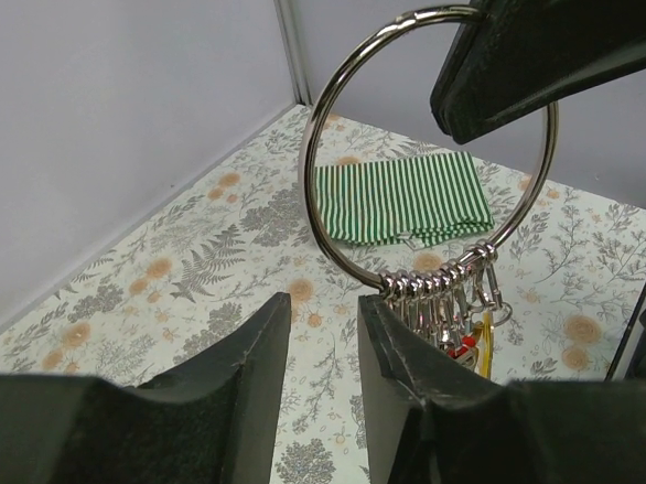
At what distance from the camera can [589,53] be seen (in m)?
0.111

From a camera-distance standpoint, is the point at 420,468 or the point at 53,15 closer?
the point at 420,468

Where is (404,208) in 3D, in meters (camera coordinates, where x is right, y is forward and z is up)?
(0.124, 0.656, 0.050)

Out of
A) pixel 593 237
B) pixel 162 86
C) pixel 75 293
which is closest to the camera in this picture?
pixel 593 237

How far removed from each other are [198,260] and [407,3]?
532 millimetres

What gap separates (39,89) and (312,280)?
1.497ft

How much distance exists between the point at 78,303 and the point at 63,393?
719 millimetres

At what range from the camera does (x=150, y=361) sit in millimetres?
564

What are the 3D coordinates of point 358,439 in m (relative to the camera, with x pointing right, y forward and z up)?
(0.039, 0.455, -0.213)

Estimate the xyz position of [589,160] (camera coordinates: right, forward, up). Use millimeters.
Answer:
(421, 664, 129)

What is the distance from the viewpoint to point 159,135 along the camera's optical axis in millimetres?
759

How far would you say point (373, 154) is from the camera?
78.3cm

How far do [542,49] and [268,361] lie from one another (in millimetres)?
105

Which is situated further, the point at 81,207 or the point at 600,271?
the point at 81,207

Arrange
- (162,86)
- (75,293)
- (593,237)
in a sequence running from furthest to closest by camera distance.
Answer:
(162,86)
(75,293)
(593,237)

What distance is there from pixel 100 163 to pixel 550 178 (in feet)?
2.445

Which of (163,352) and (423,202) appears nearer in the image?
(163,352)

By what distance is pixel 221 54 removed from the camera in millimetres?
792

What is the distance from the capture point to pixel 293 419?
1.578 feet

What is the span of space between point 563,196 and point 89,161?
73.8 centimetres

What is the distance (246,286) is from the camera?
0.623m

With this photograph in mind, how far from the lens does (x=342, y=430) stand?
1.524ft

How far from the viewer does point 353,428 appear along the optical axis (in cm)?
46.3
